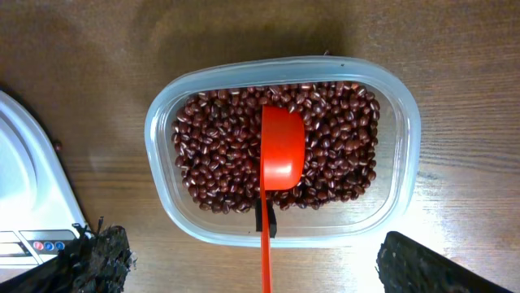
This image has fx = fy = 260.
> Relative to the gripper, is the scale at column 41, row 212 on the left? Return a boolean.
True
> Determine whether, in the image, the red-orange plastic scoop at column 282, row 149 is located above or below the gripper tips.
Above.
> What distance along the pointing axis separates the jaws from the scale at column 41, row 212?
About 142 millimeters.
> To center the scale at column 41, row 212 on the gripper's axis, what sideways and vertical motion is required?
Left by 223 millimeters, then down by 101 millimeters.
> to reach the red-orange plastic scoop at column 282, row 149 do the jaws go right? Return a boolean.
True
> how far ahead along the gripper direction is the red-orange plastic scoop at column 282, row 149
About 78 millimeters.
